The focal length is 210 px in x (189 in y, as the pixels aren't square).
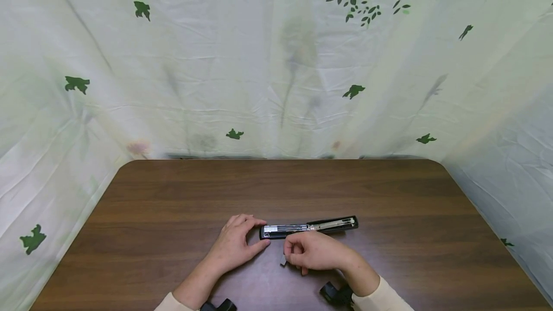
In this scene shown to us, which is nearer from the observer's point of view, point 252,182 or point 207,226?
point 207,226

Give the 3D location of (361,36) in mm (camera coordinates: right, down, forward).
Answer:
(145, -249, 391)

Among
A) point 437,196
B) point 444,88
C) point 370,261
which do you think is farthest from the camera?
point 437,196

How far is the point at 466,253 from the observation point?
476 mm

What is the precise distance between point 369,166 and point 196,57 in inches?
22.45

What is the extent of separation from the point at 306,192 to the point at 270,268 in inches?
8.86

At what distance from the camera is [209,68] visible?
0.431 metres

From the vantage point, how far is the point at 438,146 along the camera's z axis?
654mm

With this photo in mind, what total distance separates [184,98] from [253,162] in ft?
0.873

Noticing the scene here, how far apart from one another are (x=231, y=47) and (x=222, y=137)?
0.906 feet

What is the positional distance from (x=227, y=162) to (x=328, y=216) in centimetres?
34.1

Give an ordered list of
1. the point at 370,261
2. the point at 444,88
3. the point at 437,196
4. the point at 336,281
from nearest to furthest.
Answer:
the point at 336,281 < the point at 370,261 < the point at 444,88 < the point at 437,196

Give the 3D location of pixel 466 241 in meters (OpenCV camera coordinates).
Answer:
(0.439, 0.231, 0.499)

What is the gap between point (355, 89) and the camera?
501 millimetres

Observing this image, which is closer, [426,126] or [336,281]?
[336,281]

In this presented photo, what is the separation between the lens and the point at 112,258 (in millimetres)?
437

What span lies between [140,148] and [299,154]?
46.4 centimetres

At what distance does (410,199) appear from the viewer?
58.2 centimetres

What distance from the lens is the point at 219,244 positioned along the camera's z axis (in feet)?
1.358

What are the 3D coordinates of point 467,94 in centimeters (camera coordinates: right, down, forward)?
(44.8, -16.5, 50.8)

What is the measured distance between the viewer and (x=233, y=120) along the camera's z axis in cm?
55.3

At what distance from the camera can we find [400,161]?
69.0cm

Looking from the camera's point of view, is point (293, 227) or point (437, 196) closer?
point (293, 227)
